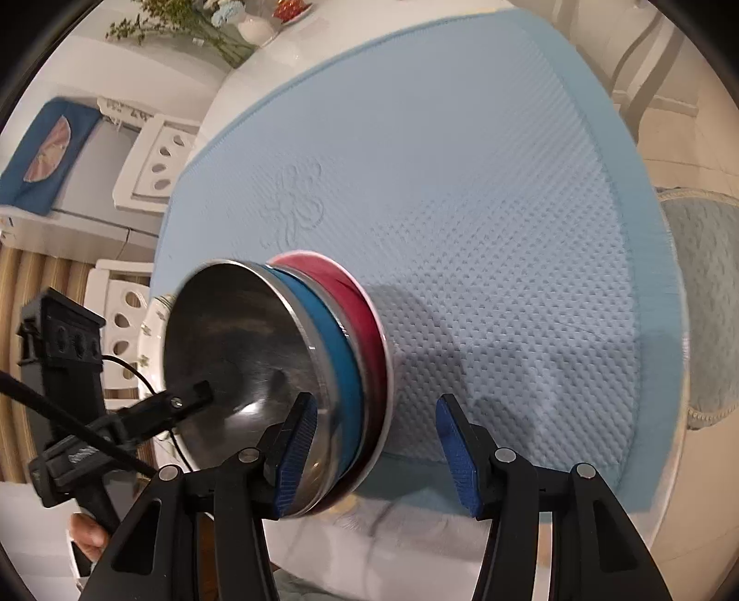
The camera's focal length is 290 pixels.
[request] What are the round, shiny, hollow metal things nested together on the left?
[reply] A stack of bowls
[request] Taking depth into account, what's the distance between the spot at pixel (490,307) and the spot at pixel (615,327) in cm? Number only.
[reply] 7.6
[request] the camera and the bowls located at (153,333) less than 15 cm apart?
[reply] no
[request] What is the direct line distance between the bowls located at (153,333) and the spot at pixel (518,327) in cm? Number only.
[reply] 44.6
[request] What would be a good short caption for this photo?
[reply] A gripper reaches toward nested bowls on a dining table.
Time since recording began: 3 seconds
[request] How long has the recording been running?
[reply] 3 seconds
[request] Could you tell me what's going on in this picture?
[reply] A black gripper is held over a table with a blue textured cover, beside a stack of nested metal bowls, with chairs and a vase of flowers around.
